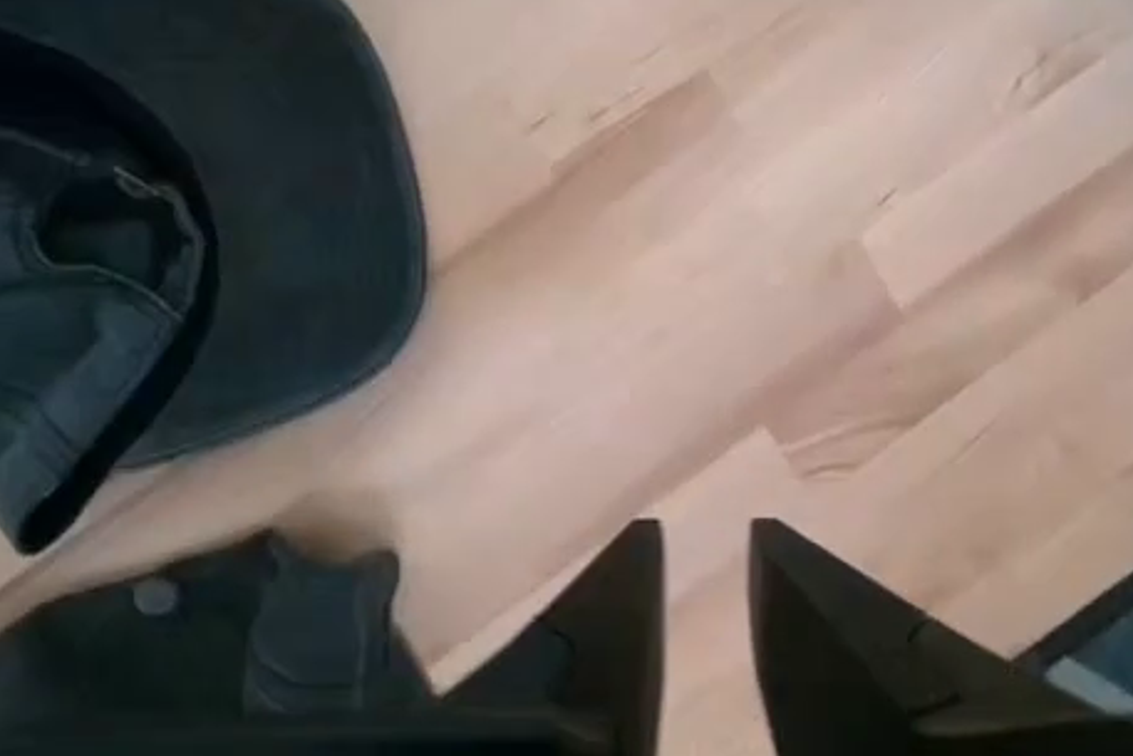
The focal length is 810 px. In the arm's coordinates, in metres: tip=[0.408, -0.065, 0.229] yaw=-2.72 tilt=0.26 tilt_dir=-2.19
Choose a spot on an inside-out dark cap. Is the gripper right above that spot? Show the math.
Inside-out dark cap: at (112, 216)
Spot straight below the gripper: (534, 349)
Offset right in the image ≈ -0.147 m
Offset up in the image ≈ 0.054 m
Image right, in the arm's axes = (cos(yaw), sin(yaw)) = (cos(-2.72), sin(-2.72)) = (-0.912, -0.409)
Image up, in the arm's axes = (-sin(yaw), cos(yaw)) = (0.409, -0.912)
Move = offset right × image right + offset up × image up = -0.147 × (-0.912, -0.409) + 0.054 × (0.409, -0.912) = (0.156, 0.011) m
Target = tip + move = (0.408, -0.065) + (0.156, 0.011) = (0.564, -0.054) m
Distance to move = √(0.156² + 0.011²) = 0.156 m
Lined up (within 0.02 m)? 0.156 ≥ 0.02, so no
